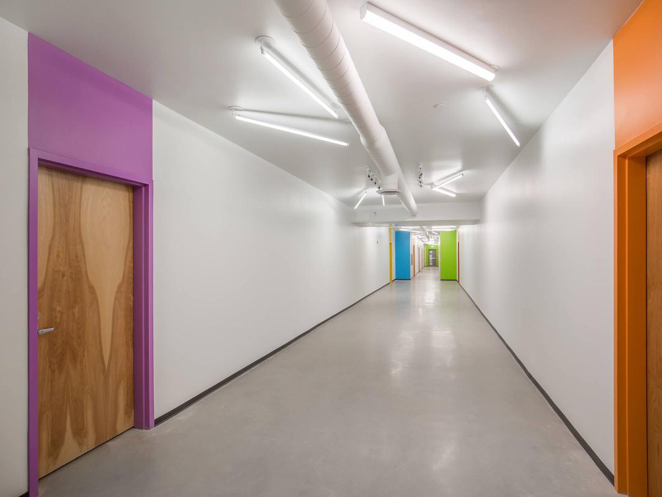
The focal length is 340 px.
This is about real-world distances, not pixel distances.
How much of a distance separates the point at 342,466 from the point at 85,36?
3.39 metres

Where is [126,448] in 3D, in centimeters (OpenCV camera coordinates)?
(-165, 161, 279)

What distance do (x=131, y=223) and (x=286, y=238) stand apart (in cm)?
281

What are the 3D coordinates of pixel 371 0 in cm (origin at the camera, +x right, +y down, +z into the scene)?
(23, -137, 187)

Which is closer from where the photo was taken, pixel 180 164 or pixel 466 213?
pixel 180 164

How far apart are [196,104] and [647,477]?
4.40 metres

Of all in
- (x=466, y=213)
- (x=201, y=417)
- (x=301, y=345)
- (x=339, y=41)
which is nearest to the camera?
(x=339, y=41)

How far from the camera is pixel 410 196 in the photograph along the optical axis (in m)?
6.81

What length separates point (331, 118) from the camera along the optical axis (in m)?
3.47

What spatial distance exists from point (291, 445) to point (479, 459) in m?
1.47

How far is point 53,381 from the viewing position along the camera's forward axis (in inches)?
97.9

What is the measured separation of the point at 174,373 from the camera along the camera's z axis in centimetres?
337

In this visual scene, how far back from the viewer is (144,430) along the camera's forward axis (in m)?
3.08

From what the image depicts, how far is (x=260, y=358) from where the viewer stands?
491 cm

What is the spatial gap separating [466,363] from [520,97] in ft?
11.3

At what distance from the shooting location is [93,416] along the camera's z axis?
277 cm

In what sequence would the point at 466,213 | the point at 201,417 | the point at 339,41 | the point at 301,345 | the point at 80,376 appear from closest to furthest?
the point at 339,41
the point at 80,376
the point at 201,417
the point at 301,345
the point at 466,213

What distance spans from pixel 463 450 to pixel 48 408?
10.1 feet

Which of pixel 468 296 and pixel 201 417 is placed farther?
pixel 468 296

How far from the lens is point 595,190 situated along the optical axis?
7.77 feet

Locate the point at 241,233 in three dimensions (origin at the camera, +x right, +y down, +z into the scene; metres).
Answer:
(-1.15, -0.19, 4.44)

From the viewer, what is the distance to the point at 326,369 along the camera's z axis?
15.0 feet

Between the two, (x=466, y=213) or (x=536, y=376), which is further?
(x=466, y=213)
